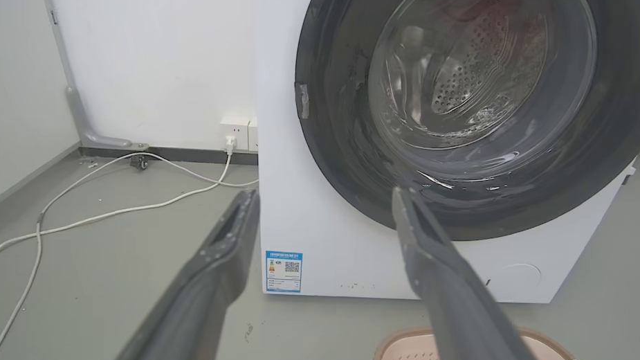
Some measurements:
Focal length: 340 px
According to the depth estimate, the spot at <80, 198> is 107.2 cm from the camera.
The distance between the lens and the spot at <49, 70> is 105.4 cm.
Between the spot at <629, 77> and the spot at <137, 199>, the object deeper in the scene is the spot at <137, 199>.
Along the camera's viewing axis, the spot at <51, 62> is 105.6 cm out.
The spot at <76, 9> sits 102.5 cm from the camera.
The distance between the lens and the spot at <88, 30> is 105.7 cm.
